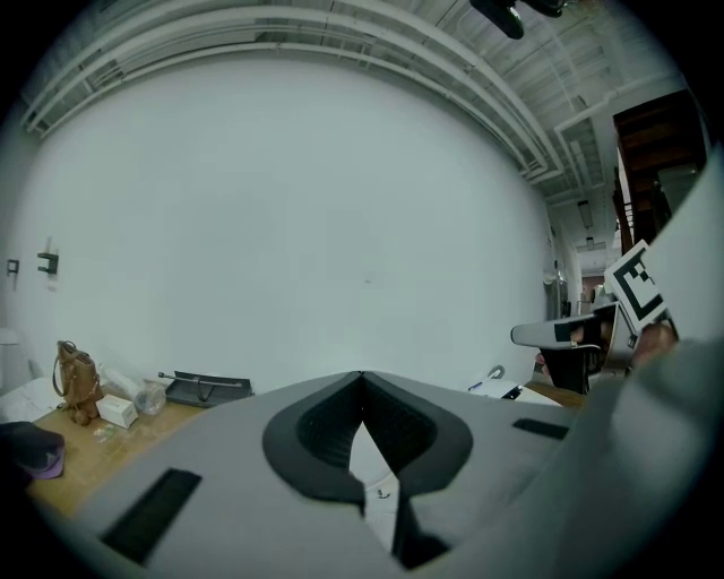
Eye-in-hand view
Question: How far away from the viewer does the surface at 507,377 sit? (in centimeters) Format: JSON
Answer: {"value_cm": 95}

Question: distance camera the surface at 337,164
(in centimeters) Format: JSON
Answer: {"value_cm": 59}

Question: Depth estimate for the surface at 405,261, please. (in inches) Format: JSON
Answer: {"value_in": 26}

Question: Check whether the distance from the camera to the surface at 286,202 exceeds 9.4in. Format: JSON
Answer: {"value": true}

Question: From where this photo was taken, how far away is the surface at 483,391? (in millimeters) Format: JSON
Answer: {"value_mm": 688}

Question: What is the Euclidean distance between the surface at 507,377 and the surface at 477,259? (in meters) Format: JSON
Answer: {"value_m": 0.92}

